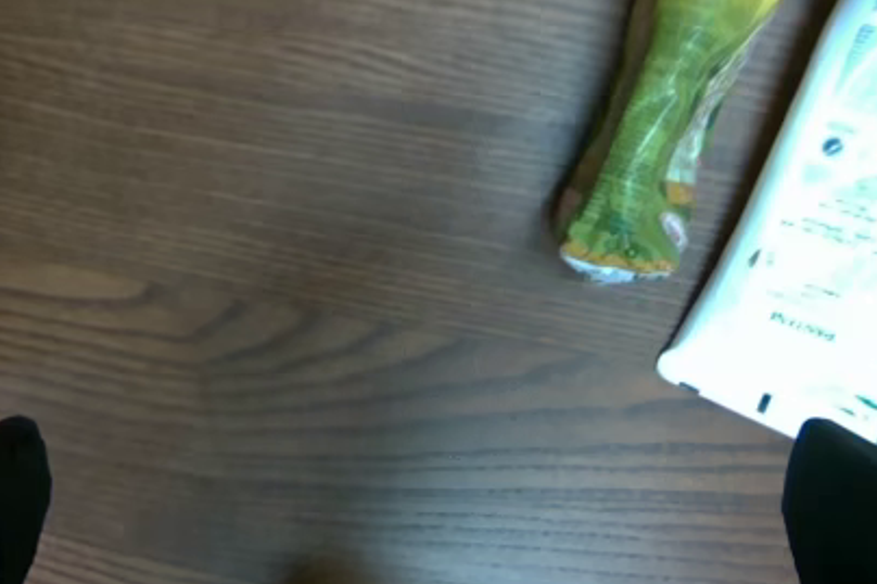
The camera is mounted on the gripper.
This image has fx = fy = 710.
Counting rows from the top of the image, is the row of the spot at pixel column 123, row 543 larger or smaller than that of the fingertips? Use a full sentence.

The row number is larger for the spot at pixel column 123, row 543.

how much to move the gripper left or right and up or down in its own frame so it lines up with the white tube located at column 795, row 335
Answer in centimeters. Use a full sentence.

To center the white tube located at column 795, row 335 on the tool axis, the gripper moves 13.8 cm right and 7.7 cm down.

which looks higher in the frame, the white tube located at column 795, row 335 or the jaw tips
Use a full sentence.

In the frame, the white tube located at column 795, row 335 appears higher than the jaw tips.

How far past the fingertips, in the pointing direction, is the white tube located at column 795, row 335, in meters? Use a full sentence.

The approach-axis offset between the TCP and the white tube located at column 795, row 335 is 0.133 m.

